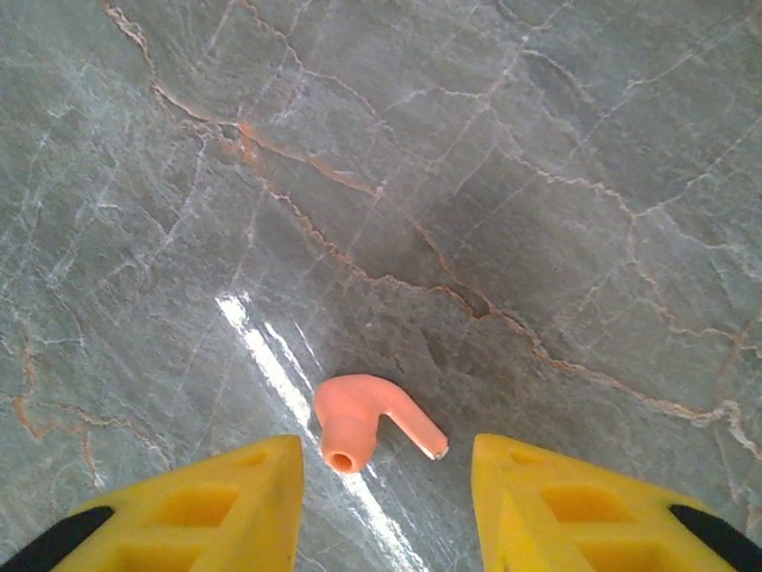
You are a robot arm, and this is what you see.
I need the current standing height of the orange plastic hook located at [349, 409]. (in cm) Approximately 1.7 cm
